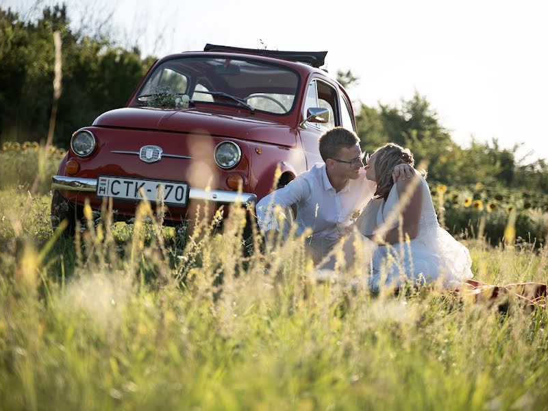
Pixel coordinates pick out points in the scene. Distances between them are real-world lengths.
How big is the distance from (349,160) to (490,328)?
2024 millimetres

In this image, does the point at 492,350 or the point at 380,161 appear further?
the point at 380,161

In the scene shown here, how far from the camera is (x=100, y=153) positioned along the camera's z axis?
4.51m

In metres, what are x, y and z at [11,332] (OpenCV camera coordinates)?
(-0.88, 0.43, 2.02)

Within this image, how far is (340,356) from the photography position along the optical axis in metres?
2.12

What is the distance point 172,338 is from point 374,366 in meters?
0.71

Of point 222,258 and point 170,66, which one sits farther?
point 170,66

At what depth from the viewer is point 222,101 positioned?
5419 mm

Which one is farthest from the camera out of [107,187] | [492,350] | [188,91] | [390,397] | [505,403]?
[188,91]

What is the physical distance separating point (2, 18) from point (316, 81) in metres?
13.0

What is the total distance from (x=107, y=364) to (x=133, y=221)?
229cm

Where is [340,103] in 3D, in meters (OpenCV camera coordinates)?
(0.71, -1.09, 6.39)

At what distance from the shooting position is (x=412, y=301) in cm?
308

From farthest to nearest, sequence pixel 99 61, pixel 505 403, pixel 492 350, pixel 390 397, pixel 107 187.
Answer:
pixel 99 61 → pixel 107 187 → pixel 492 350 → pixel 505 403 → pixel 390 397

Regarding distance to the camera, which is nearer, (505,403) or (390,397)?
(390,397)

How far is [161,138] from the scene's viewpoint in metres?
4.44

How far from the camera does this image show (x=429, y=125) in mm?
23816

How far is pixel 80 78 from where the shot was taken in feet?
59.0

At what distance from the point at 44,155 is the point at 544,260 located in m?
2.65

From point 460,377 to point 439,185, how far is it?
28.9 ft

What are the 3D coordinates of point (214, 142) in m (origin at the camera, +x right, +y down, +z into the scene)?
(-0.44, -0.47, 4.44)

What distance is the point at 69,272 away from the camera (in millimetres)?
3337

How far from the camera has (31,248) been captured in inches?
80.1
